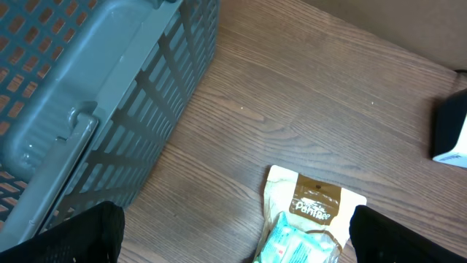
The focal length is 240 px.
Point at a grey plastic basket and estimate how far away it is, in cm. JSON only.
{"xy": [106, 61], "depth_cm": 42.6}
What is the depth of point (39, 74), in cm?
39.1
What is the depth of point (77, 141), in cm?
16.6
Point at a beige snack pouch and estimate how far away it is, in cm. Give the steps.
Position in the image: (315, 204)
Opposite edges: (264, 213), (347, 240)
Size in pixels = √((347 - 264)² + (240 - 213)²) = 87 px
Physical size ≈ 12.9 cm
Depth = focal length · physical size / size in pixels = 240 · 12.9 / 87 = 35.6 cm
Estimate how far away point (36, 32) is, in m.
0.359
